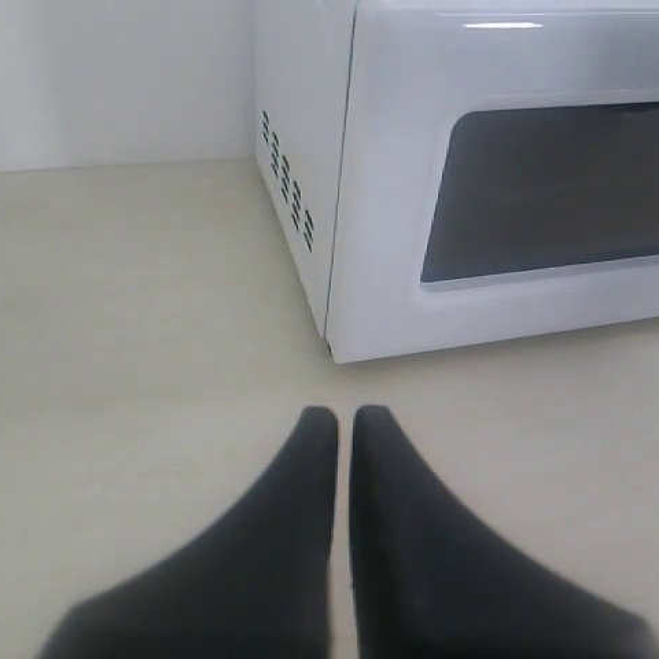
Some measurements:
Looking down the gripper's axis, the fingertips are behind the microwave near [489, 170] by 29.1 centimetres.
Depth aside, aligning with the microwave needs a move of 7.6 centimetres right and 0.4 centimetres up.
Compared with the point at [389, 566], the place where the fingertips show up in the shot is higher.
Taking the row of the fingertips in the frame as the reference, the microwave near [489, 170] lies above it.
